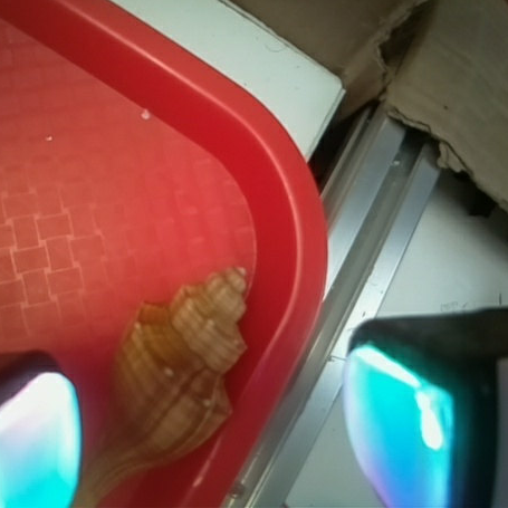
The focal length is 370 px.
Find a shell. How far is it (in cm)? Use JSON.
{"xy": [183, 343], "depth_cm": 8.5}
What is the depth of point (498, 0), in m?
0.152
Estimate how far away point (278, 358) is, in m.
0.101
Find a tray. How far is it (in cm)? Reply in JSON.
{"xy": [74, 170], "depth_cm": 11.0}
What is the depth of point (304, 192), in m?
0.107
